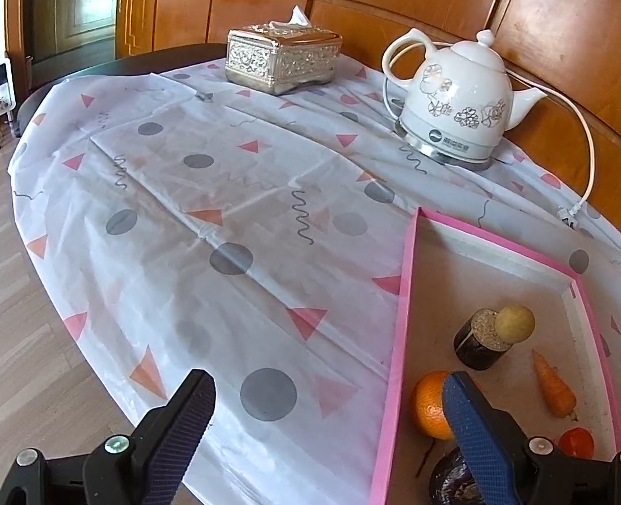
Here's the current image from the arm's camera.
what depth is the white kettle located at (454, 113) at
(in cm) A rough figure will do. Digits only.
38
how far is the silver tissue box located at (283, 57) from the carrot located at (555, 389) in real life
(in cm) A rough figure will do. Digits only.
51
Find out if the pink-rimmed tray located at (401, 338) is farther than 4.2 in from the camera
yep
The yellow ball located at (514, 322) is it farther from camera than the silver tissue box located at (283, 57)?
nope
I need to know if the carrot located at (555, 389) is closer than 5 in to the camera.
nope
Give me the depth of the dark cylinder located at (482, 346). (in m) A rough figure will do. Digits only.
0.19
